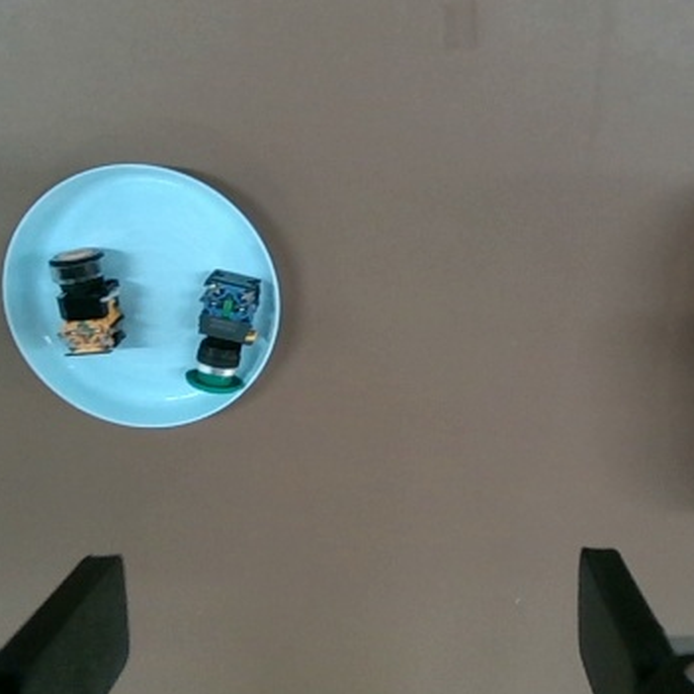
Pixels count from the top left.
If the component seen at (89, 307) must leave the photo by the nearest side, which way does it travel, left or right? left
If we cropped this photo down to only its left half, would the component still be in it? yes
